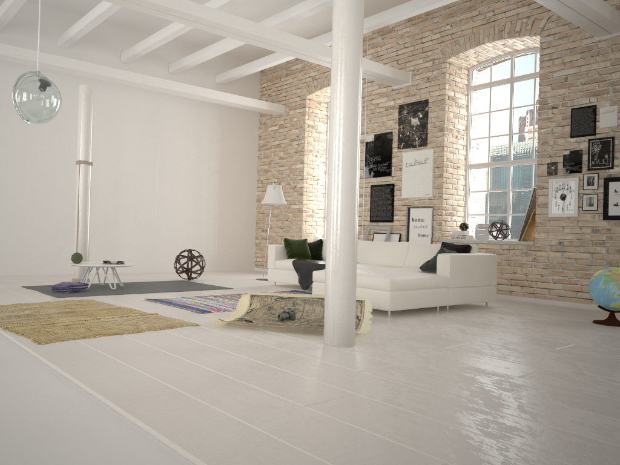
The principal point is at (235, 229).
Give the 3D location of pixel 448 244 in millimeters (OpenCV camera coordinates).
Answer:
(2776, 198, 7044)

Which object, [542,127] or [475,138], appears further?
[475,138]

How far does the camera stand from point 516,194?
8.42 meters

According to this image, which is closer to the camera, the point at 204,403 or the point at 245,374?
the point at 204,403

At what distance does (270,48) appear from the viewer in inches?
303

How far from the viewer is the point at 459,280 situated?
636cm

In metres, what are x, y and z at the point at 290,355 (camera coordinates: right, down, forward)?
(0.39, 0.88, 3.77)

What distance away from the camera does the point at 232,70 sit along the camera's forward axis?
11.2m

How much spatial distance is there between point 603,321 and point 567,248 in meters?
1.75

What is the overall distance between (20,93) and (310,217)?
713 centimetres

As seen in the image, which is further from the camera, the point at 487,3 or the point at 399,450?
the point at 487,3

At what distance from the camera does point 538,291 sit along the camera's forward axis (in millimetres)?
7450

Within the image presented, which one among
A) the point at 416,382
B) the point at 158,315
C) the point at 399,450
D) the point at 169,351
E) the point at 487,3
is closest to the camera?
the point at 399,450

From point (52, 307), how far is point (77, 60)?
5.02 metres

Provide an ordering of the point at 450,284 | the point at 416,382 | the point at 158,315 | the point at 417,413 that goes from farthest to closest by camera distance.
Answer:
the point at 450,284 > the point at 158,315 > the point at 416,382 > the point at 417,413

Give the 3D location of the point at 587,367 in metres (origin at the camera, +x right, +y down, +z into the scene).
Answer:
(2.39, 0.93, 3.66)

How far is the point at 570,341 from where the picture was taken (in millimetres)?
4619

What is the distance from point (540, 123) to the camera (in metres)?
7.50

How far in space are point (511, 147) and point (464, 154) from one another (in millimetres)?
744

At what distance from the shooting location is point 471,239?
27.8 feet

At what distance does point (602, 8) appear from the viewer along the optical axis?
6.24 metres

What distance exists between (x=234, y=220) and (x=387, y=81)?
4.58 metres

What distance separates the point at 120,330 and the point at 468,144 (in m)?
7.06
